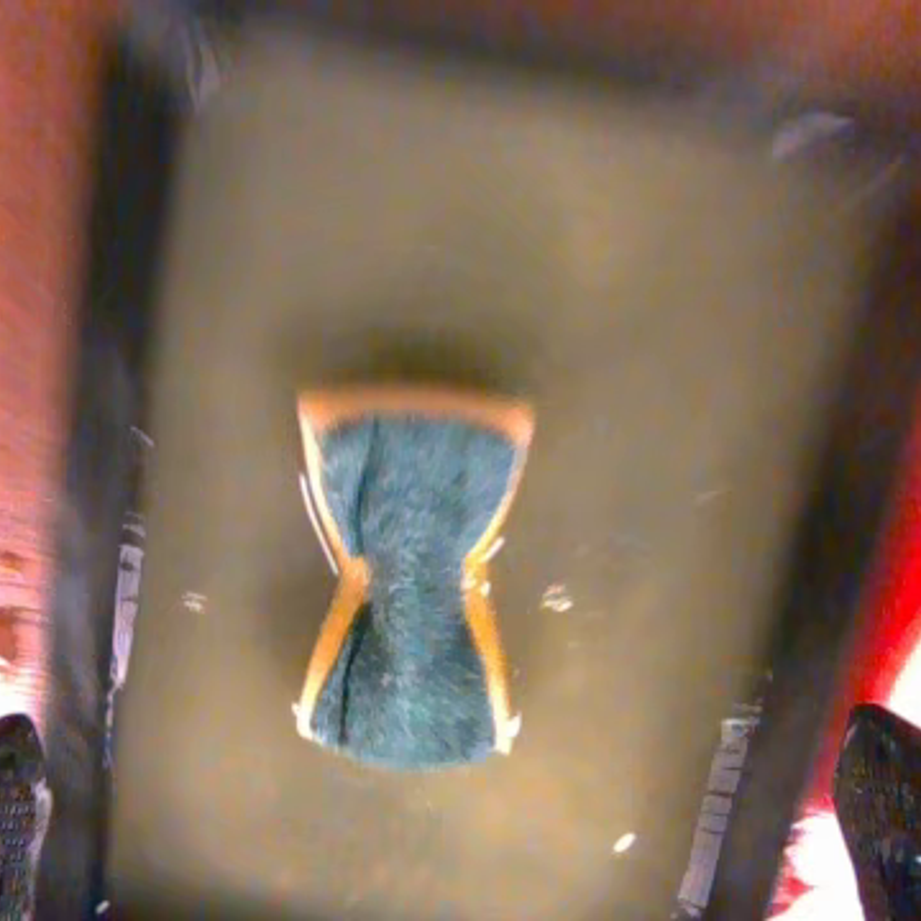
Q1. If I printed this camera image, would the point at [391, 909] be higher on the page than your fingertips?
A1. No.

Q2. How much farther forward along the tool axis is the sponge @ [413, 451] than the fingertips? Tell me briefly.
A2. Approximately 9.8 cm.

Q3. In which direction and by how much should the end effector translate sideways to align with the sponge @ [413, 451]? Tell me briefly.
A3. Best guess: 0.7 cm to the left.

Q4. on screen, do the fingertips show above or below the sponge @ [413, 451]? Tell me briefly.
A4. The fingertips appear below the sponge @ [413, 451] in the 2D image.

